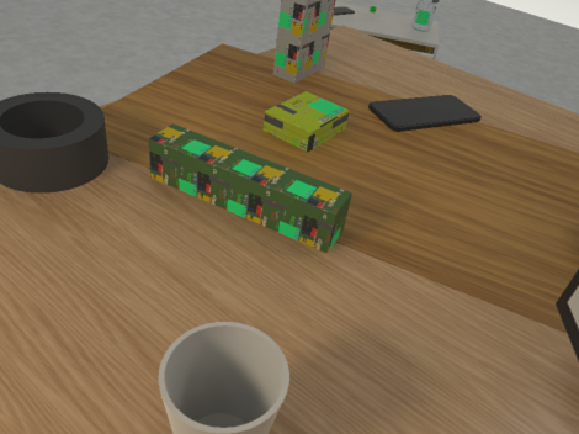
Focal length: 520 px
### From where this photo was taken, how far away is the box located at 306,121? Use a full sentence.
The camera sees the box located at 306,121 at a depth of 613 mm.

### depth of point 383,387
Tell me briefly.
Measured from the camera, point 383,387 is 372 mm away.

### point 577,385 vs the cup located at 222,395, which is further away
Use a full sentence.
Of the two, point 577,385 and the cup located at 222,395, the farther is point 577,385.

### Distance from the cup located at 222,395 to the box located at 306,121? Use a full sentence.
A straight line from the box located at 306,121 to the cup located at 222,395 would be 368 mm long.

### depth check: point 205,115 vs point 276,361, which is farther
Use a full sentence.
Of point 205,115 and point 276,361, the one with the larger depth is point 205,115.

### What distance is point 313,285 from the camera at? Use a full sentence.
The distance between the camera and point 313,285 comes out to 444 mm.

